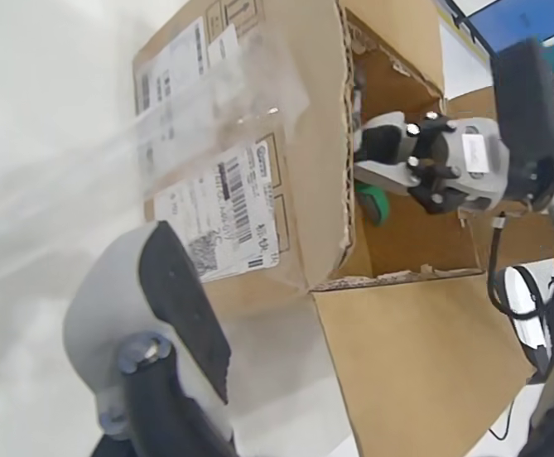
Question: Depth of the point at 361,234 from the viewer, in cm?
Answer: The depth is 52.4 cm.

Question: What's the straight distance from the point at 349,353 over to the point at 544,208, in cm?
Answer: Roughly 20.4 cm in a straight line.

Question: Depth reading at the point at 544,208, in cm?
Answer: The point at 544,208 sits about 28.0 cm away.

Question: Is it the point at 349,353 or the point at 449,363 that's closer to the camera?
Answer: The point at 349,353 is closer to the camera.

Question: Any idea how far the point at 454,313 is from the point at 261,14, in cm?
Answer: That's roughly 26.6 cm.

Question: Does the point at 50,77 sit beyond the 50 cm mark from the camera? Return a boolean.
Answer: False

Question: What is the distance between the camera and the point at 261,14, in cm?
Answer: The point at 261,14 sits about 24.0 cm away.

